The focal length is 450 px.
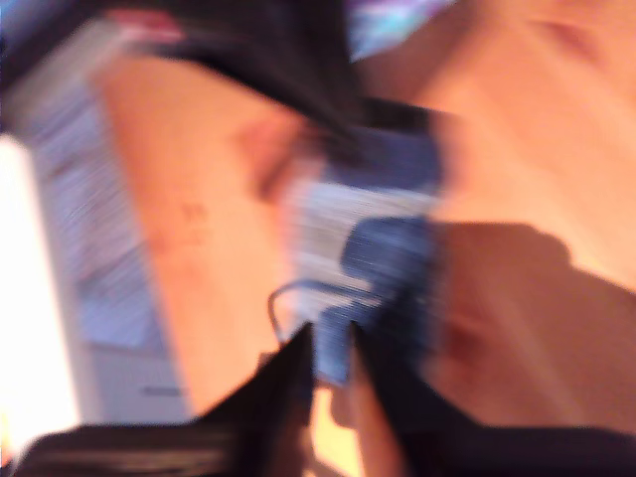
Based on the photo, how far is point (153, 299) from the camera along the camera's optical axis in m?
0.29

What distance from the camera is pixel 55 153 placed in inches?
14.31

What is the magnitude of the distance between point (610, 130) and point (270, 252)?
18.5cm

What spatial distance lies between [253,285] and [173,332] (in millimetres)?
60

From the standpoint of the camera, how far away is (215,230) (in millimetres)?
286

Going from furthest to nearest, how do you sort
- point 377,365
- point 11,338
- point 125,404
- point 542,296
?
point 11,338 → point 125,404 → point 542,296 → point 377,365

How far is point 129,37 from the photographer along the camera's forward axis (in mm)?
116

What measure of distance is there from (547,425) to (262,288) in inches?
6.16

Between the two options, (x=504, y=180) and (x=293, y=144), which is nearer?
(x=504, y=180)

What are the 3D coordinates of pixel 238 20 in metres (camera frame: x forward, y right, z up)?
(0.104, -0.019, 0.050)

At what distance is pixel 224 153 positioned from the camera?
0.980ft

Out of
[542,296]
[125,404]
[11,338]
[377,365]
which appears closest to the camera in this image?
[377,365]

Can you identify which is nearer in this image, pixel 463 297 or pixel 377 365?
pixel 377 365

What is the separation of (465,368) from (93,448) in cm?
18.8

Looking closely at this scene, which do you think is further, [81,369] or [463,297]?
[81,369]

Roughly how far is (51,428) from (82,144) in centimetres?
20.5

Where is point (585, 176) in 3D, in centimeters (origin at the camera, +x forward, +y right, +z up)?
(21.5, 12.4, 2.9)

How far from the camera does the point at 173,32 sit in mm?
118

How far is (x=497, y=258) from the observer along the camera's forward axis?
220mm

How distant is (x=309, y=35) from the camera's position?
0.12 metres

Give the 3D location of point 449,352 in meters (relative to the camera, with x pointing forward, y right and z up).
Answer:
(0.218, 0.060, -0.055)

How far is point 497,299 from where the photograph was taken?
21.6 cm

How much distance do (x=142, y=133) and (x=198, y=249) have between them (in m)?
0.11
